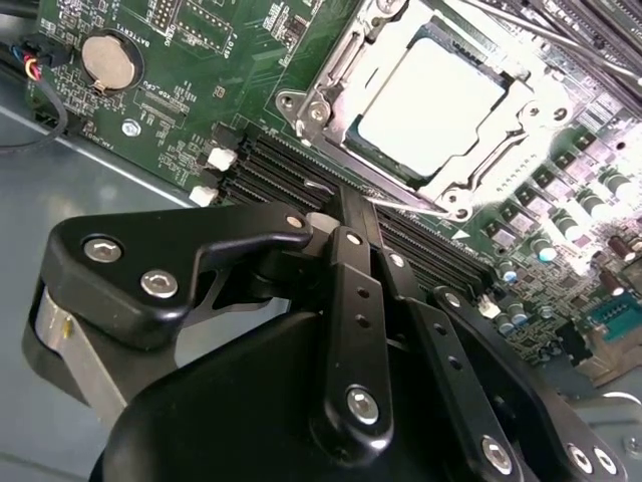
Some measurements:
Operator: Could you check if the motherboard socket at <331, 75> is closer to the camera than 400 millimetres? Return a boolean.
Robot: true
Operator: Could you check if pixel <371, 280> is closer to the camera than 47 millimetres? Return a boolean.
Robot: false
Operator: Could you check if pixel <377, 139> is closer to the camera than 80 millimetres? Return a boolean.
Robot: false
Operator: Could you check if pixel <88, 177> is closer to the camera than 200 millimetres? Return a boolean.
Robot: true
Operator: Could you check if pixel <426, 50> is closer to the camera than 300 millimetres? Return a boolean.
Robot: true
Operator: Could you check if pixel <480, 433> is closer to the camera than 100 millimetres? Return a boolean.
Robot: true
